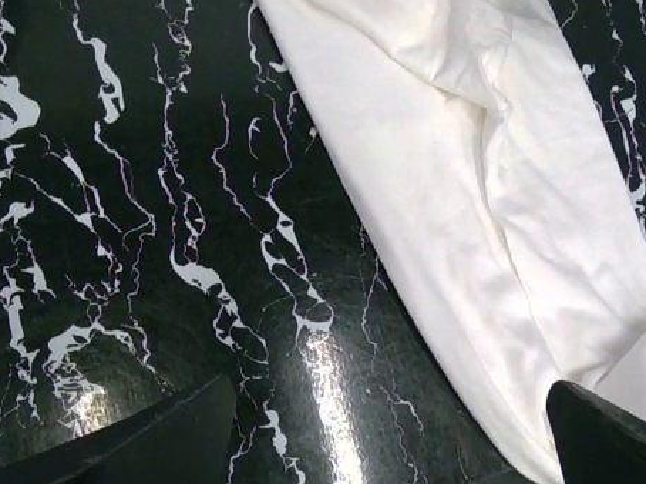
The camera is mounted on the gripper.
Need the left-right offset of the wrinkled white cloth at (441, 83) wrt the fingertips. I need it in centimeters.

3.1 right

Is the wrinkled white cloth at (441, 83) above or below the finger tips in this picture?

Above

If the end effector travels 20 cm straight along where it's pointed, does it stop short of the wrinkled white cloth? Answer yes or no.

Yes

